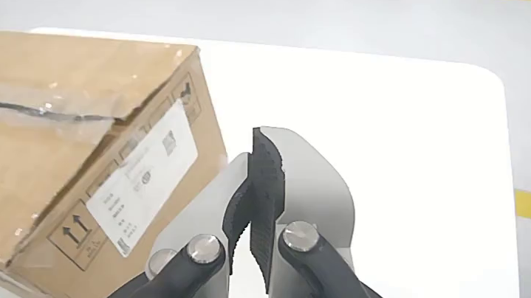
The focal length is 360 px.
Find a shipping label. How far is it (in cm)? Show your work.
Position in the image: (143, 178)
Opposite edges: (105, 232), (186, 116)
Size in the image = sqrt((186 - 105)^2 + (232 - 116)^2) = 141 px
True size ≈ 12.4 cm
Distance from the camera = focal length * true size / size in the image = 360 * 12.4 / 141 = 31.7 cm
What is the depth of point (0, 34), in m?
0.418
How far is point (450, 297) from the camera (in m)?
0.307
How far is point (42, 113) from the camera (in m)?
0.287
